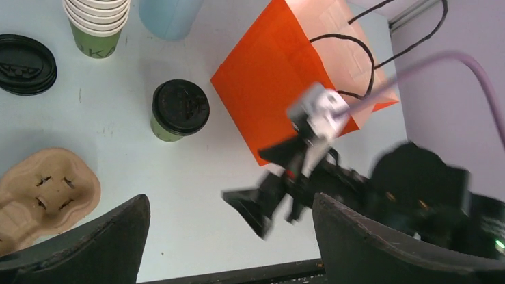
end effector lateral offset to the black lid seen at (180,109) (inches): left: 3
fingertip distance (the brown cup carrier) (inches): 15
TCP to the orange bag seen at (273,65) along tool axis (inches): 13
the black lid seen at (180,109) depth (inches): 18
the orange bag left/right of gripper: right
